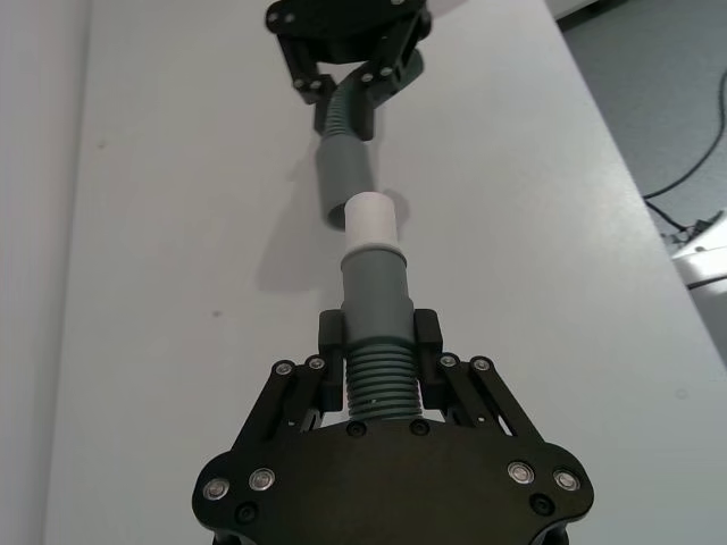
Checking: how far is the spot at pixel (224, 420) from my camera right now?

327 millimetres, roughly.

Tell me how far it is between the spot at pixel (675, 527) and the spot at pixel (417, 514).

That's roughly 204 millimetres.

Could you estimate how far the spot at pixel (675, 527) is from the camera?

The spot at pixel (675, 527) sits about 221 millimetres away.

